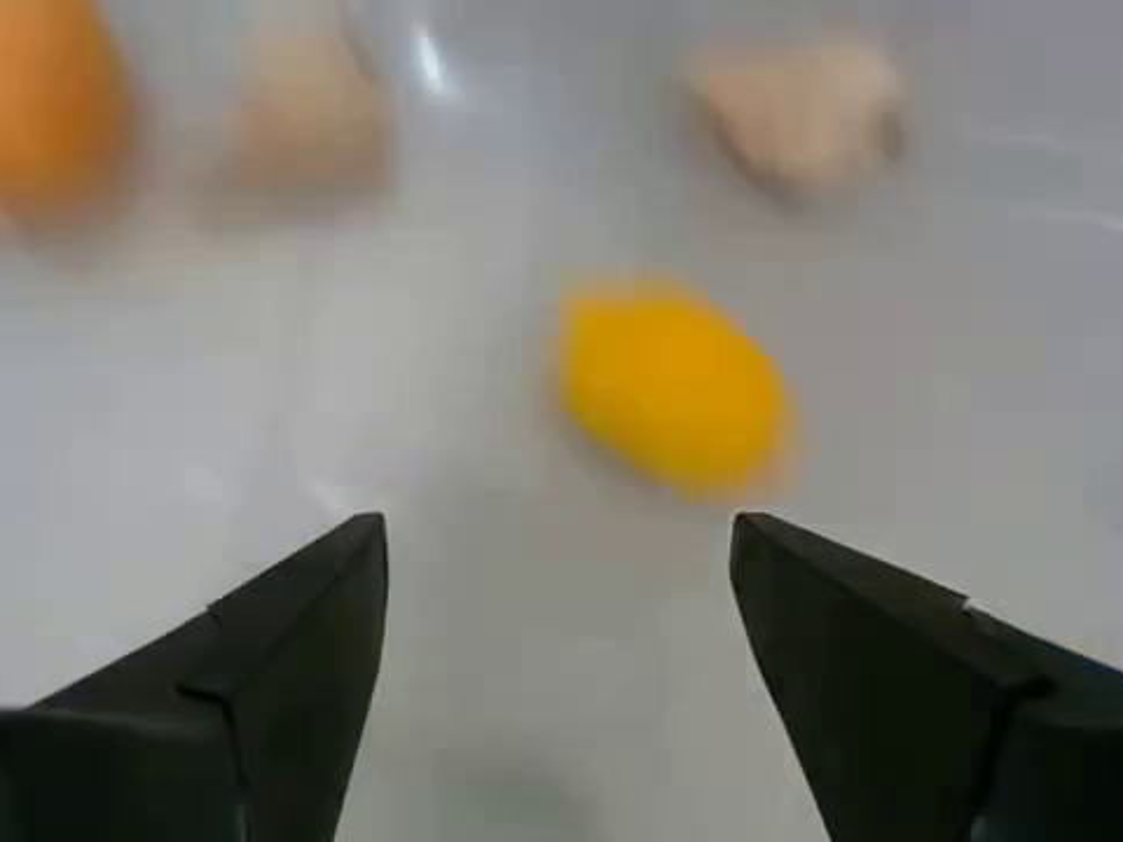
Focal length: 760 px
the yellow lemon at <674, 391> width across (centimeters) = 6
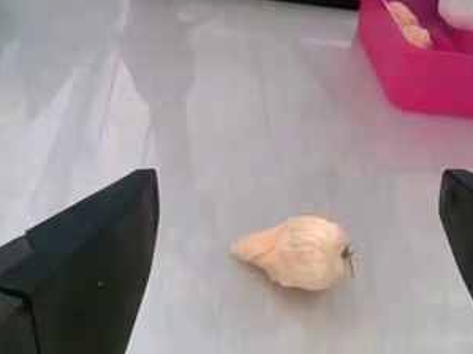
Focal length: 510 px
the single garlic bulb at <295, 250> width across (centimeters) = 4
